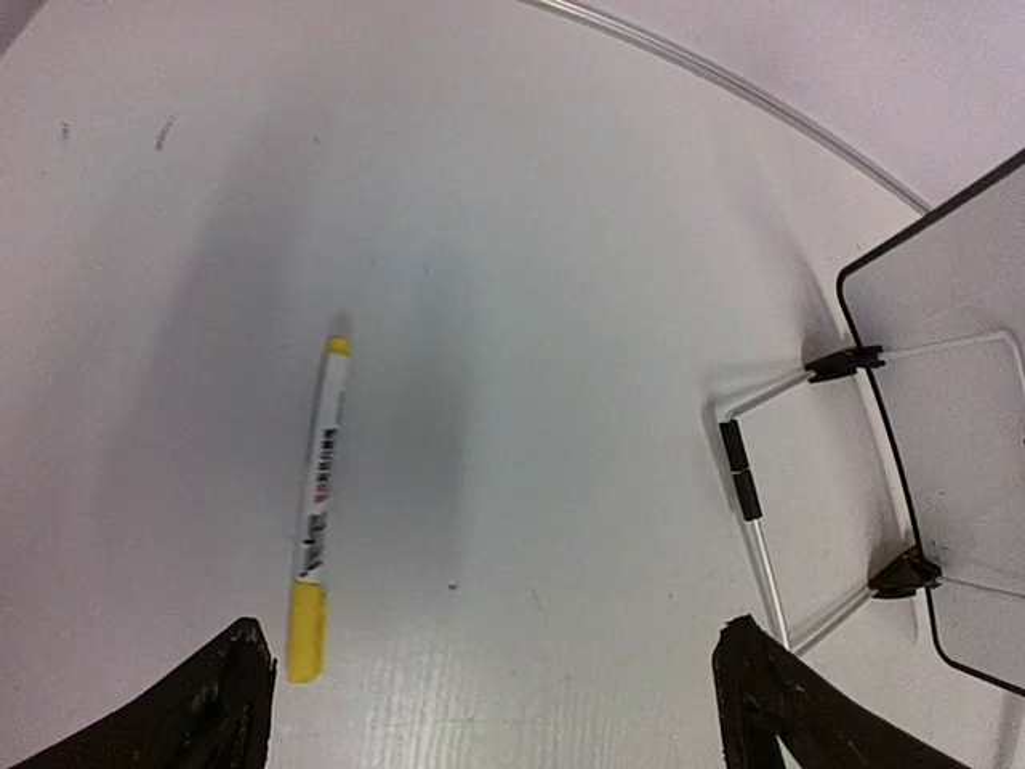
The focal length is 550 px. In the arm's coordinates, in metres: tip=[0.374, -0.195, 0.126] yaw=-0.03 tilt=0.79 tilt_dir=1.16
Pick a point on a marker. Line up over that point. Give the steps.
Marker: at (308, 636)
Spot straight below the gripper: (391, 581)
Gap right in the image: about -0.034 m
Gap up in the image: about -0.025 m
Image right, in the arm's axes = (cos(yaw), sin(yaw)) = (cos(-0.03), sin(-0.03)) = (1.000, -0.030)
Image up, in the arm's axes = (-sin(yaw), cos(yaw)) = (0.030, 1.000)
Move = gap right * image right + gap up * image up = -0.034 * (1.000, -0.030) + (-0.025) * (0.030, 1.000) = (-0.035, -0.024) m
Goal = tip + move = (0.374, -0.195) + (-0.035, -0.024) = (0.339, -0.219) m
Length of the move = sqrt((-0.035)^2 + (-0.024)^2) = 0.042 m
Lined up to begin with (within 0.02 m)? 0.042 >= 0.02, so no
